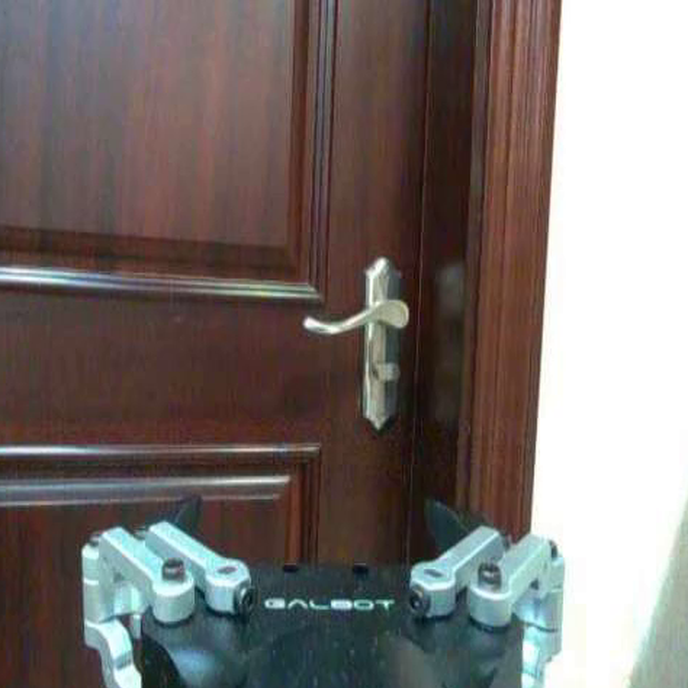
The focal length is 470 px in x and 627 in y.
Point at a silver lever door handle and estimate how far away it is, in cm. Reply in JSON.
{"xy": [392, 312], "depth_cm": 51.6}
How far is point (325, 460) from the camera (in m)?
0.55
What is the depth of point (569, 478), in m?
0.52
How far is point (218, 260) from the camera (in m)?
0.52
